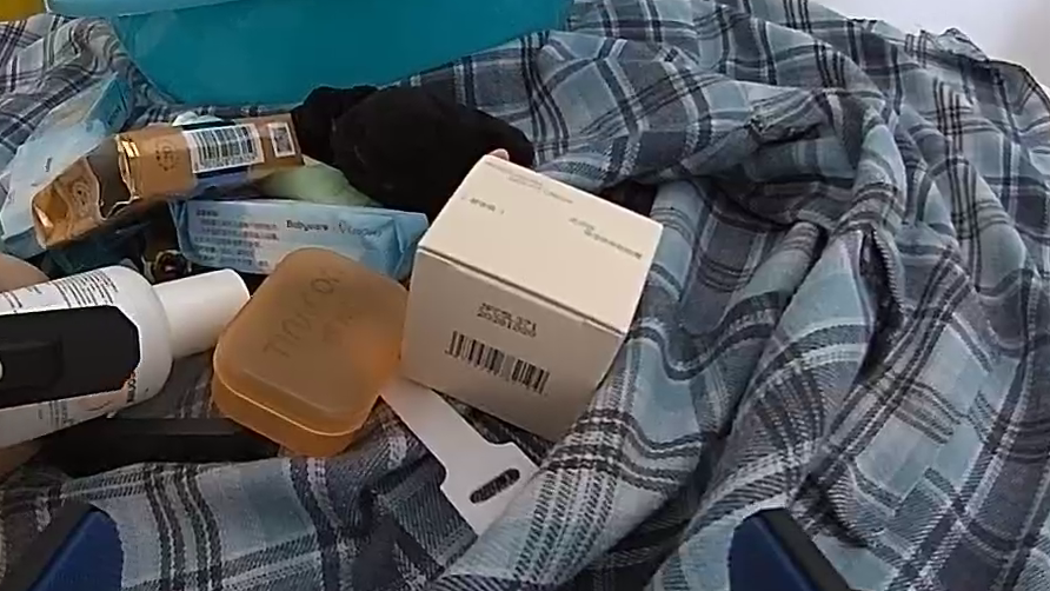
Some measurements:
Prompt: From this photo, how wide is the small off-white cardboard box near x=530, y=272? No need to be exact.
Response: 50 mm

